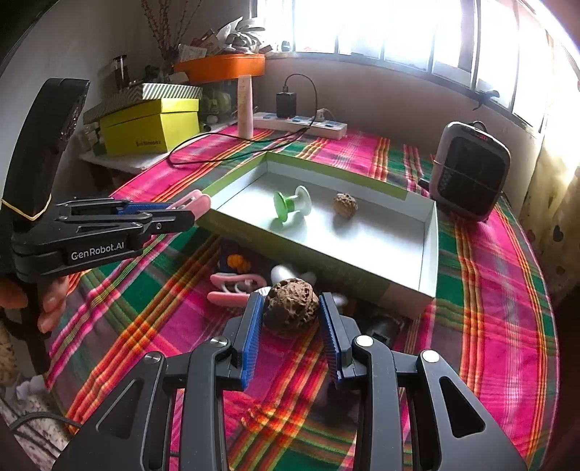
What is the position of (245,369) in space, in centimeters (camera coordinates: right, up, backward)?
(-1.5, -4.3, -6.7)

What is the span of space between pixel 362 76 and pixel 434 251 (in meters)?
0.570

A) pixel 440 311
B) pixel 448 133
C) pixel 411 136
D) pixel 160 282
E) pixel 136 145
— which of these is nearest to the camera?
pixel 440 311

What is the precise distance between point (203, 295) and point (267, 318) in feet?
0.309

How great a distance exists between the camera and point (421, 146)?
0.497m

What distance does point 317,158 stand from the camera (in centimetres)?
36.8

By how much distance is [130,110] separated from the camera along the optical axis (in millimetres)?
358

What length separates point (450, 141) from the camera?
22.3 centimetres

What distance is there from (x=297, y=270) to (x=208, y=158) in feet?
1.001

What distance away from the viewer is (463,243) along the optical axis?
8.85 inches

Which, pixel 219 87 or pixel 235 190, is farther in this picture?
pixel 219 87

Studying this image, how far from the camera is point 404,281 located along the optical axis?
18.6 centimetres

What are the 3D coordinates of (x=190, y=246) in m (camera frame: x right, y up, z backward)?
(-0.102, -0.004, -0.218)

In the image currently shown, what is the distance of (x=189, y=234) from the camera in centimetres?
23.2

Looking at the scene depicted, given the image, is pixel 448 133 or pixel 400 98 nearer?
pixel 448 133

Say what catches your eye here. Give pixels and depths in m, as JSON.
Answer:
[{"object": "open box", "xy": [429, 249], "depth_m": 0.191}, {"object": "heater", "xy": [471, 174], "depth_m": 0.221}, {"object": "walnut", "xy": [344, 204], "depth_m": 0.233}]

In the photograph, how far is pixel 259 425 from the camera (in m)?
0.107

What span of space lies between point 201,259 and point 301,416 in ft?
0.536
